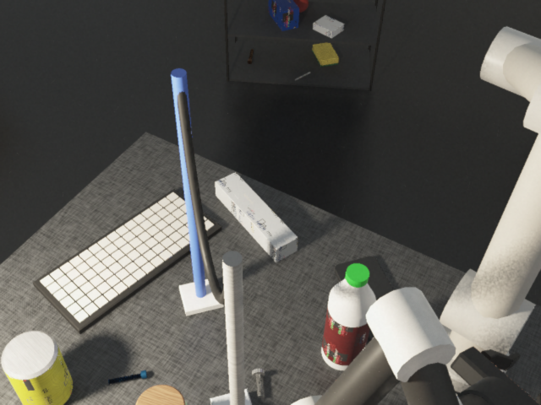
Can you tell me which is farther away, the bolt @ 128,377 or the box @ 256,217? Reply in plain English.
Probably the box.
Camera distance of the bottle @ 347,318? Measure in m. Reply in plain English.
That's 0.903 m.
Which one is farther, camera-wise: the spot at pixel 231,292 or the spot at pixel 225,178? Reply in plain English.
Farther: the spot at pixel 225,178
